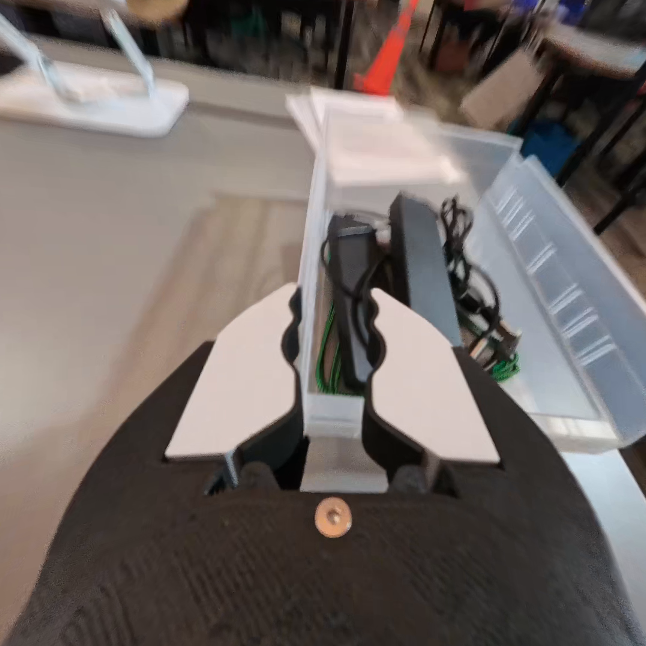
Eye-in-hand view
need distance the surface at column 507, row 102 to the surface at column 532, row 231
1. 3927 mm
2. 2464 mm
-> 2. 2464 mm
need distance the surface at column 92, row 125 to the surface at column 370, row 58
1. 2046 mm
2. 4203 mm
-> 2. 4203 mm
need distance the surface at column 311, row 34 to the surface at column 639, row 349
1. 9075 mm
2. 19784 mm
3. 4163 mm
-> 3. 4163 mm
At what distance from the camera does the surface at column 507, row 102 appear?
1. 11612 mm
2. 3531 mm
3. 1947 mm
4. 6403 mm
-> 3. 1947 mm
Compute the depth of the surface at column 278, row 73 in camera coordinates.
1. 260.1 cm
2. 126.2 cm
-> 1. 260.1 cm
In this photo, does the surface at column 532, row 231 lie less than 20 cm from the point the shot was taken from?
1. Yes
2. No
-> 2. No
